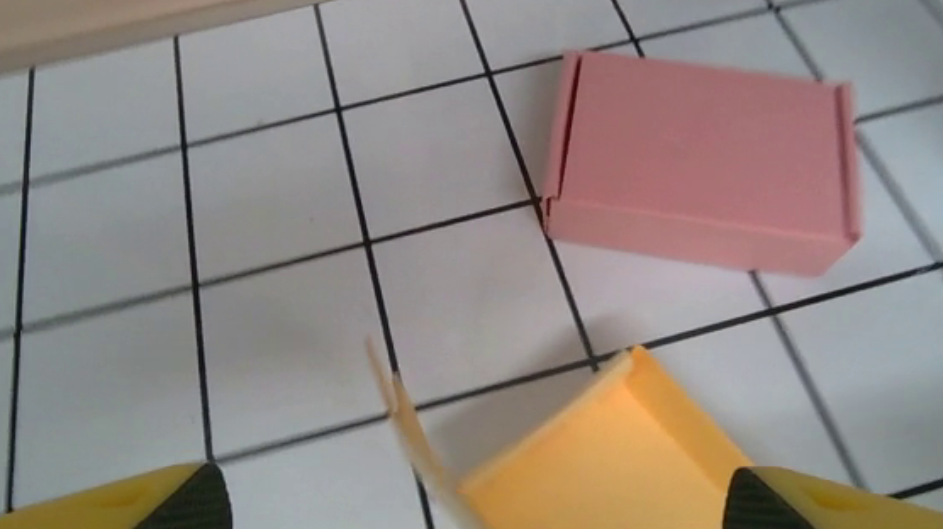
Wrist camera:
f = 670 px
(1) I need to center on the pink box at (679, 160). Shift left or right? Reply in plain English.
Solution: To grasp the pink box, the jaws have to slide right.
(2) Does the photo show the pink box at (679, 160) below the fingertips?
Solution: No.
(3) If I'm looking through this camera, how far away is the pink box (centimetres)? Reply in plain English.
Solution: In this image, the depth of the pink box is roughly 34.9 cm.
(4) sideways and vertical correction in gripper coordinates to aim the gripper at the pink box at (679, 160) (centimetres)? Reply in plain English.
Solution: To line the gripper up with the pink box at (679, 160) in its own frame, it should move 10.8 cm right and 4.0 cm down.
